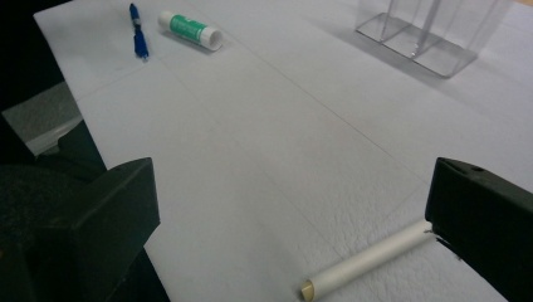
In terms of distance to the camera, between the blue pen and the white rod at 322,283 the larger belongs to the blue pen.
The span of the green glue stick from edge to edge is 0.024 meters.
As far as I can tell, the green glue stick is 0.332 meters from the camera.
